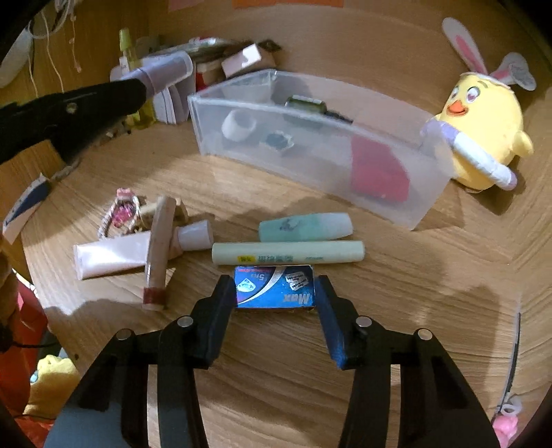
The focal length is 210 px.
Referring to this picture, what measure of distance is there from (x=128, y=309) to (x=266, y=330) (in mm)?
104

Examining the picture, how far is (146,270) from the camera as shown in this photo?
0.125 meters

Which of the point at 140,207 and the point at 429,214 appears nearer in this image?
the point at 140,207

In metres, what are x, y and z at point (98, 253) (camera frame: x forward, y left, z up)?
(0.138, 0.150, -0.021)

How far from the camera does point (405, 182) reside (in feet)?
0.457

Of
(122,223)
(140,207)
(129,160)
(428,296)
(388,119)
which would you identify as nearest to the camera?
(428,296)

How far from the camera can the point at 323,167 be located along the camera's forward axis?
0.177 m

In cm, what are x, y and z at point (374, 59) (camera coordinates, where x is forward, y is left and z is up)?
(24.1, -17.2, 28.5)

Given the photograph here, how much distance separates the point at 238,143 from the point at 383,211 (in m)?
0.157

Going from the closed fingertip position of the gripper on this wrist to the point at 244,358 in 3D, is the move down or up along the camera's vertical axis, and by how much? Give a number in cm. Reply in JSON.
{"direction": "down", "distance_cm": 4.1}

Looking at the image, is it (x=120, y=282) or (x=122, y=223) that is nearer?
(x=120, y=282)

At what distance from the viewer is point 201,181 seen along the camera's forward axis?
21.4 centimetres

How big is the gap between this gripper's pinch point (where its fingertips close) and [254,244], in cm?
3.4

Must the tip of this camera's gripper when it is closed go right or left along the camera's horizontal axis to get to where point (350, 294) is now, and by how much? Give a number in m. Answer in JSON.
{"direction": "right", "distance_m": 0.053}

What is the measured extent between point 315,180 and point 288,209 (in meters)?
0.040

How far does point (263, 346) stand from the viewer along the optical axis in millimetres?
116

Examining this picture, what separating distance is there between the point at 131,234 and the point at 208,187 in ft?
0.292

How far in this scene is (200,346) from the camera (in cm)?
6.5

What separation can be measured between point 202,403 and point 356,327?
0.330 feet

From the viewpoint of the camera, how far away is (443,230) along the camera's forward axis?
16.8 centimetres

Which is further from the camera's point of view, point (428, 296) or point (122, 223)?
point (122, 223)

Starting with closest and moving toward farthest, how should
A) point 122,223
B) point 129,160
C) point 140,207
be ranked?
point 140,207
point 122,223
point 129,160

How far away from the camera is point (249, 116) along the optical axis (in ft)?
0.565

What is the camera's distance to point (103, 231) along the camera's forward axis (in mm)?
170

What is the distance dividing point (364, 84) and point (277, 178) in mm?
266

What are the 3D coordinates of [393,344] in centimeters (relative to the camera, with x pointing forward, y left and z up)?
(6.3, -4.6, -4.4)

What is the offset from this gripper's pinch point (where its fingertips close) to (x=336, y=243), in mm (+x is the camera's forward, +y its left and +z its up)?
(16, -44, 26)
